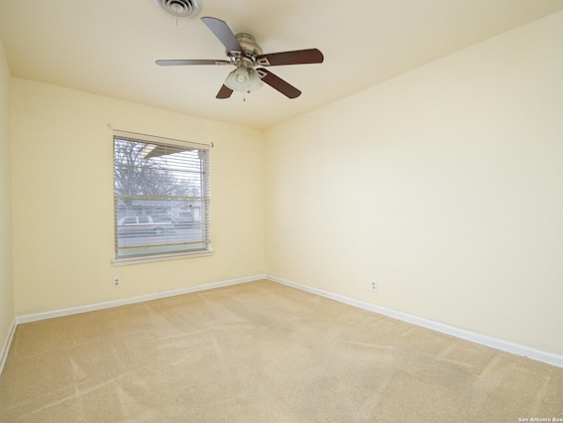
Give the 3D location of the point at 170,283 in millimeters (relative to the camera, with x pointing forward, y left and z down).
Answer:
(4134, 1592, 1037)

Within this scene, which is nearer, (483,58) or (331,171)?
(483,58)

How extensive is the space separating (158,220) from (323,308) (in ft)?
8.47

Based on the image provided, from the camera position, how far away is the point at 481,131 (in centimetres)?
246

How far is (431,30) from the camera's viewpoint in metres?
2.29

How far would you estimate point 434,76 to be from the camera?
275 centimetres

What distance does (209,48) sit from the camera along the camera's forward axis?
2.56m

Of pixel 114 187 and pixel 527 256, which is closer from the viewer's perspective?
pixel 527 256

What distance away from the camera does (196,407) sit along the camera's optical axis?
5.75 feet

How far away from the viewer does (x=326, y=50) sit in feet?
8.47

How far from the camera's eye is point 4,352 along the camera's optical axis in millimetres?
2389

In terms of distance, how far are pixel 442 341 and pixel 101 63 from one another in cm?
416

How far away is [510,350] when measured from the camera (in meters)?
2.30

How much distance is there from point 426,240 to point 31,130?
443 centimetres

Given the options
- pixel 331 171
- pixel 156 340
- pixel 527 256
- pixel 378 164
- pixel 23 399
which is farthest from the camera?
pixel 331 171

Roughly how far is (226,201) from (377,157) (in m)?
2.50

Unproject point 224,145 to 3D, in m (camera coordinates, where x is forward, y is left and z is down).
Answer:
(4.65, 0.93, -1.08)

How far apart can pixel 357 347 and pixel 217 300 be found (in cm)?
208

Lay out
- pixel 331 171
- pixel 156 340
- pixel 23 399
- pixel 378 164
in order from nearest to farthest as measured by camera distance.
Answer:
pixel 23 399 < pixel 156 340 < pixel 378 164 < pixel 331 171

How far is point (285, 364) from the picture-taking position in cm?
221

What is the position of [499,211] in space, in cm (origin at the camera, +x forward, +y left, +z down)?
(237, -185, 0)

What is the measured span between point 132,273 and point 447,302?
12.4 ft

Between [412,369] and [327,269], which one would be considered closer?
[412,369]
